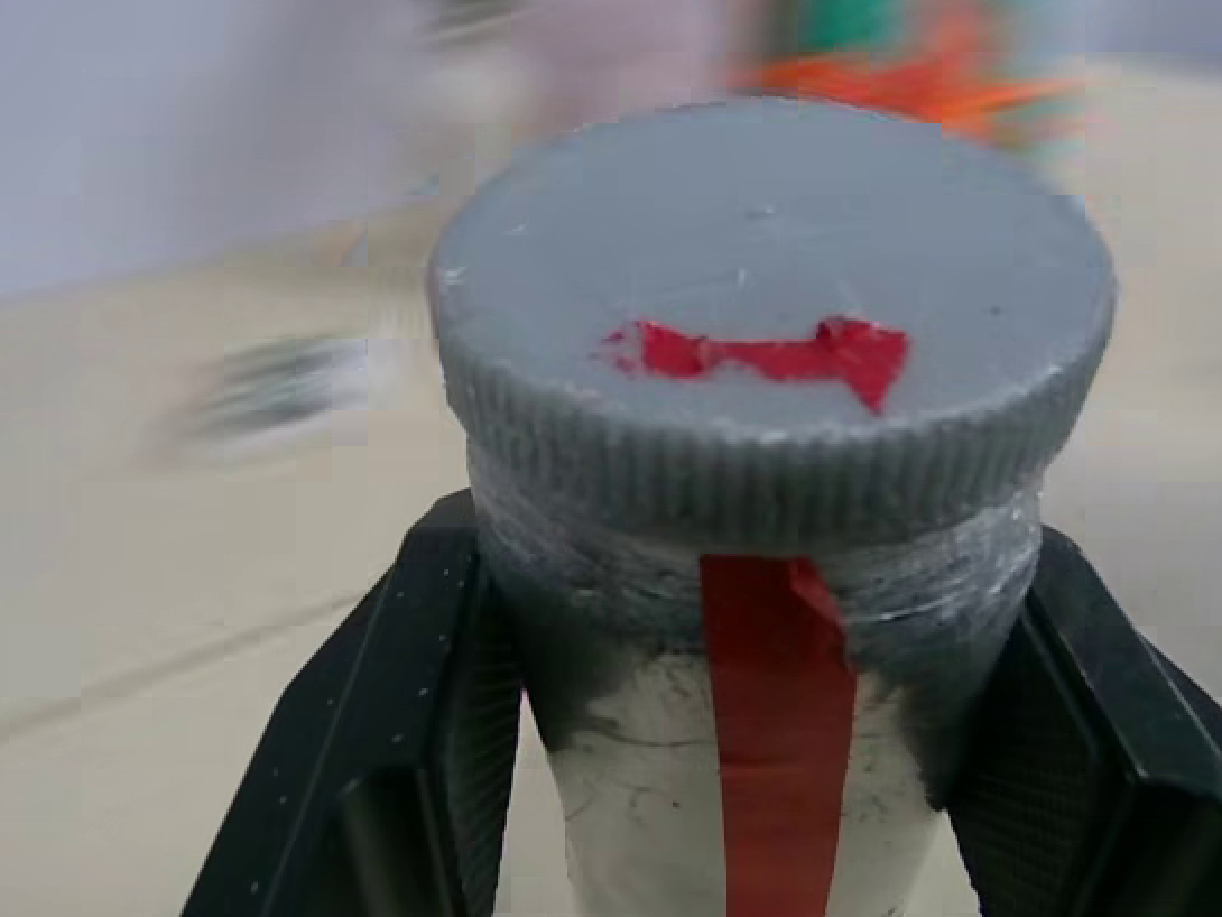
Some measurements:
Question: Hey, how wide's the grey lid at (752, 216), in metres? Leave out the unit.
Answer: 0.046

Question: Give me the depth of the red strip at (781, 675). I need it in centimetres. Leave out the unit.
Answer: 5.9

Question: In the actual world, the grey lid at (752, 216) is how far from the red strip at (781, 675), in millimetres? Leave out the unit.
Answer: 33

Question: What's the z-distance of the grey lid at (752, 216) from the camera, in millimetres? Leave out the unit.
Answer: 66

